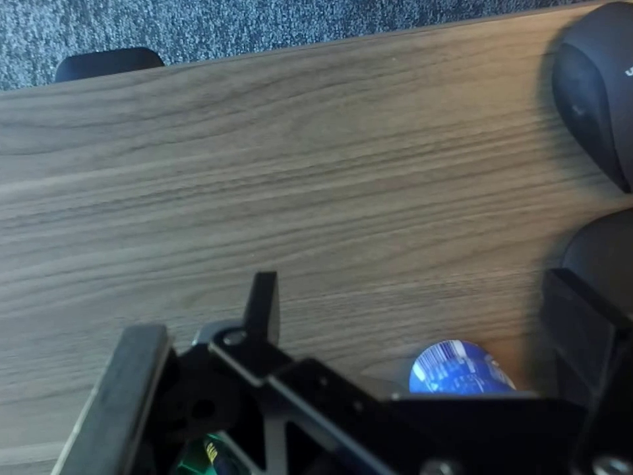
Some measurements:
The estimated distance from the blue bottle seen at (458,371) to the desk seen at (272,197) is 14.2 cm.
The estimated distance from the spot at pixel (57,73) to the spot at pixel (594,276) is 34.1 cm.
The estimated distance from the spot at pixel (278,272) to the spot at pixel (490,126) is 14.9 cm.
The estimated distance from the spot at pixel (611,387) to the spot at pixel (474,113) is 20.8 cm.
